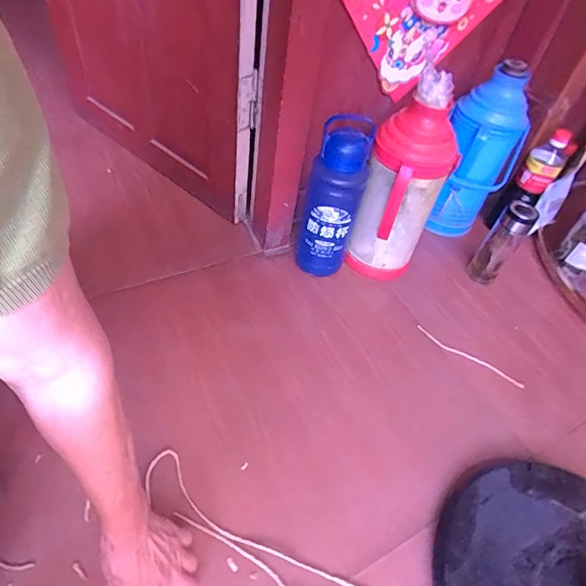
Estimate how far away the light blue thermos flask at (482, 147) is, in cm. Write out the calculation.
Endpoints: (504, 59), (465, 234)
Real span ≈ 40.4 cm
Span in the image = √((504 − 465)² + (234 − 59)²) = 179 px
Focal length ≈ 420 px
Distance = focal length × real span ÷ span in the image = 420 × 40.4 ÷ 179 = 94.8 cm
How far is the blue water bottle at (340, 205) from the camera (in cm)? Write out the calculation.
Endpoints: (355, 115), (311, 275)
Real span ≈ 32.5 cm
Span in the image = √((355 − 311)² + (275 − 115)²) = 166 px
Distance = focal length × real span ÷ span in the image = 420 × 32.5 ÷ 166 = 82.2 cm
